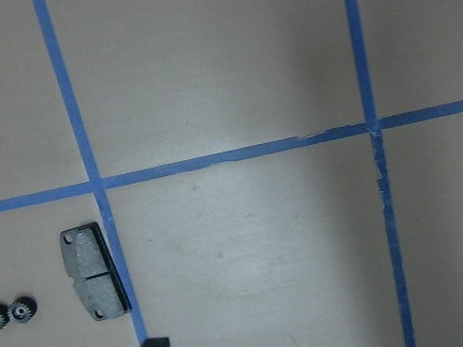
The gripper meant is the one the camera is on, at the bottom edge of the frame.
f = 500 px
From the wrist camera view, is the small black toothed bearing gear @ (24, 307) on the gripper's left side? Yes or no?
yes
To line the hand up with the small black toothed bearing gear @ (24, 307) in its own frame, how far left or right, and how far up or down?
24.4cm left / 10.0cm down
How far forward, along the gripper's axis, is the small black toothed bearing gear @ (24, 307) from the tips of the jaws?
roughly 27.3cm
